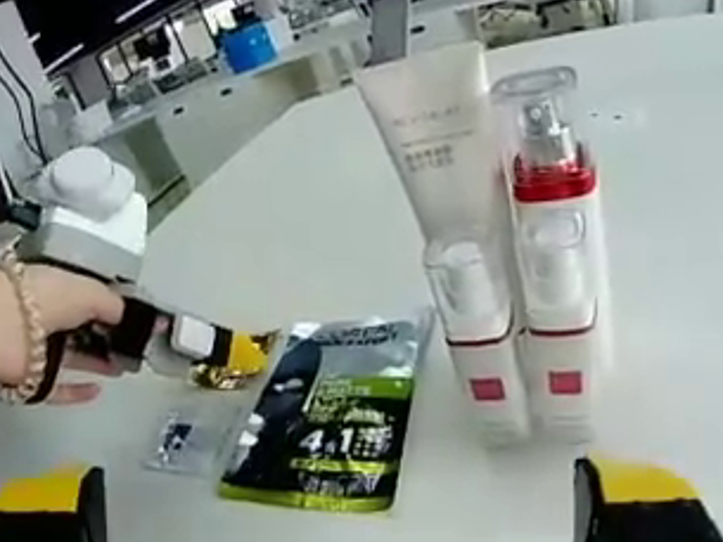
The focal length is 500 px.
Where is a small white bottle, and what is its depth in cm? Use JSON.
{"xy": [463, 261], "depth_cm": 18.4}
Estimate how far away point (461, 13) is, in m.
2.172
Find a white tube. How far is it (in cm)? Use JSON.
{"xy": [430, 107], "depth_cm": 21.1}
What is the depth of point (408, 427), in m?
0.273
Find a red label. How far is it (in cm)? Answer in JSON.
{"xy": [562, 379], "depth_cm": 19.2}
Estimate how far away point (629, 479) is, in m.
0.086
